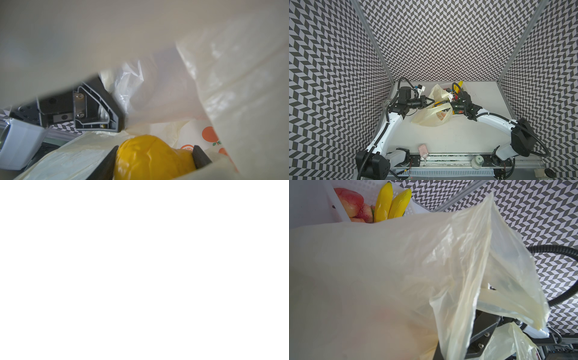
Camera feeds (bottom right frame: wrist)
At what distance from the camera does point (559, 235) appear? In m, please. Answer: 0.531 m
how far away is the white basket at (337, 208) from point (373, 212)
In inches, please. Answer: 5.4 in
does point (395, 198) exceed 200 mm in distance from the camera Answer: yes
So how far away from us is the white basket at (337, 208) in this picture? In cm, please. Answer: 20.0 cm
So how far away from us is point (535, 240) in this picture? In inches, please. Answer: 22.7 in
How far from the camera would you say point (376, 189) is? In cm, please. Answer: 30.7 cm
